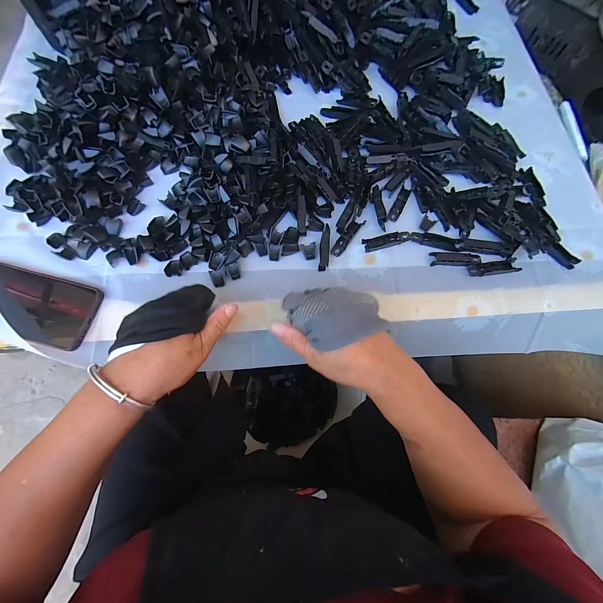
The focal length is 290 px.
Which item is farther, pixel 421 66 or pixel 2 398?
pixel 2 398

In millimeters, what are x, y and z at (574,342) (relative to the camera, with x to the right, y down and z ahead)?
(363, 54, 384)

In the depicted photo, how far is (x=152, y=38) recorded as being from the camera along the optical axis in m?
0.380

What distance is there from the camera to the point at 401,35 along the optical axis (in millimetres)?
455

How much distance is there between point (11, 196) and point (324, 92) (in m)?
0.481

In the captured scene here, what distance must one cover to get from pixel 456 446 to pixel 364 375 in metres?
0.107

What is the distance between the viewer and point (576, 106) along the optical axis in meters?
0.586

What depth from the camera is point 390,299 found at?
0.354 m

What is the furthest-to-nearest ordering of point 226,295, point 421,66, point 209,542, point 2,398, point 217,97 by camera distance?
point 2,398 → point 421,66 → point 217,97 → point 226,295 → point 209,542

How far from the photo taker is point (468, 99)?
0.453 metres

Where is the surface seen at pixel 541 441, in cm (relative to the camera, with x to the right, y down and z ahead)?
(36.0, 20.9, 43.2)

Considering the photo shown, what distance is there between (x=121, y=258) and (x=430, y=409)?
388 millimetres

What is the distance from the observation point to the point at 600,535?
321mm

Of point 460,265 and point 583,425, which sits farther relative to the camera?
point 583,425

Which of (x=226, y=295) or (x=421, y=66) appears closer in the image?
(x=226, y=295)

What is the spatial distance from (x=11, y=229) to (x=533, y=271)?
67.4cm

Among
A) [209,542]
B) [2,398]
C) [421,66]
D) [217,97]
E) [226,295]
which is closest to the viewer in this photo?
[209,542]

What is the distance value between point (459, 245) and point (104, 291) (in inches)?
17.84

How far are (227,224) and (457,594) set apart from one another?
391 millimetres

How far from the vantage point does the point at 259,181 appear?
0.377 meters

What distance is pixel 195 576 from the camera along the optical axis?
0.602ft

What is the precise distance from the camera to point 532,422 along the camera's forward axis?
1.510 feet

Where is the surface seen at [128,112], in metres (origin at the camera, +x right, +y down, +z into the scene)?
(-0.240, -0.262, 0.401)
